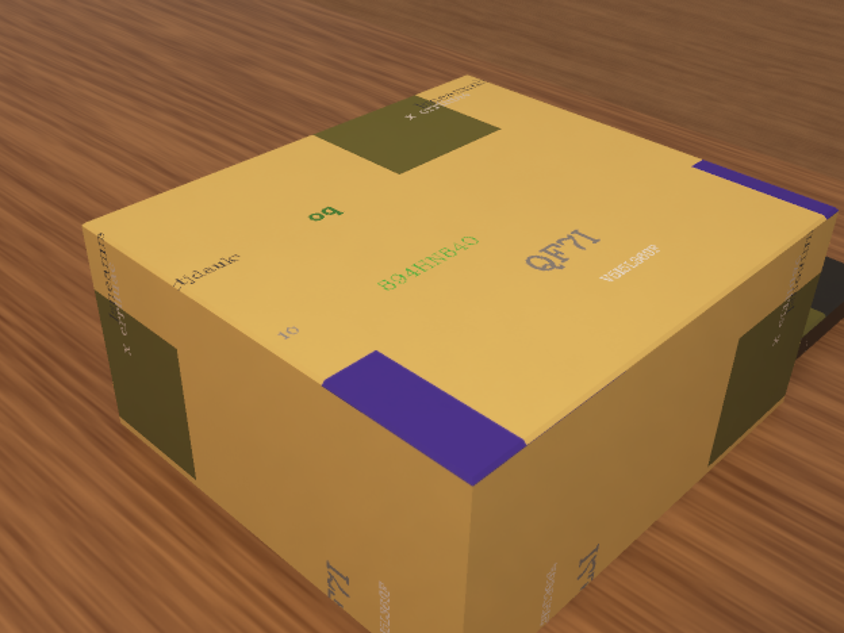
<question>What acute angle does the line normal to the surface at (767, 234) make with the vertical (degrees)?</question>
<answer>0 degrees</answer>
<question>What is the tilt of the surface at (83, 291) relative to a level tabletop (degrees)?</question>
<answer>0 degrees</answer>
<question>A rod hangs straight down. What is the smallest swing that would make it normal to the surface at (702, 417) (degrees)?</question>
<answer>90 degrees</answer>
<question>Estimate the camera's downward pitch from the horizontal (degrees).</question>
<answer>35 degrees</answer>
